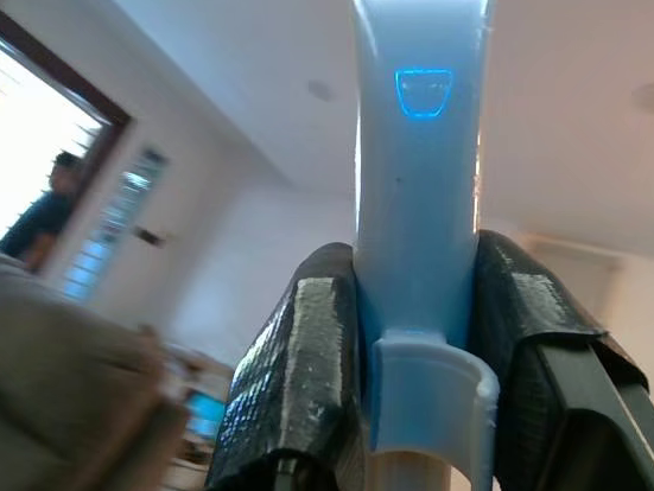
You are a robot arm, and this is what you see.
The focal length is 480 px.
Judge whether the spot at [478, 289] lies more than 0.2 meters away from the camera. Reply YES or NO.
NO.
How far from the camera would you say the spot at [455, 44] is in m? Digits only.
0.08
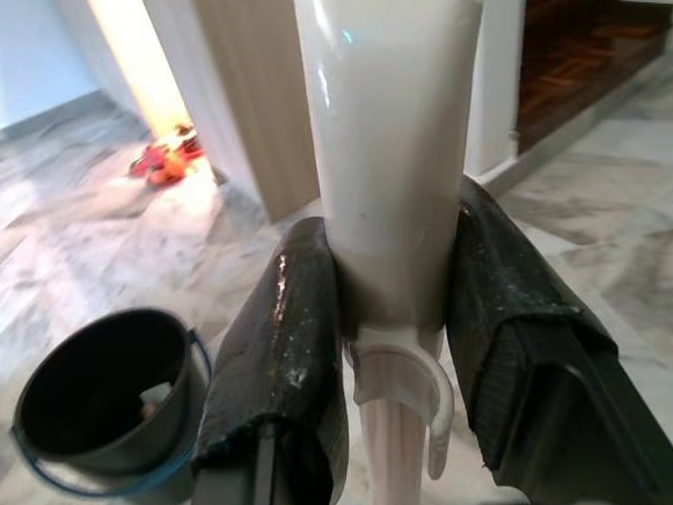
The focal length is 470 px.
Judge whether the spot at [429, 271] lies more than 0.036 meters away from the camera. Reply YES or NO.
YES.
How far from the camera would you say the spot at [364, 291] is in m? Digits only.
0.07
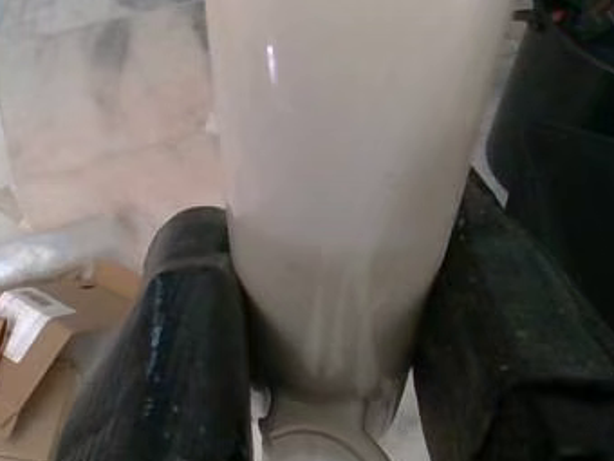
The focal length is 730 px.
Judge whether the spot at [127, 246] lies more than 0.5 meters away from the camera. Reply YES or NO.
YES.
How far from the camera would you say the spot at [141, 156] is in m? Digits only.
1.03
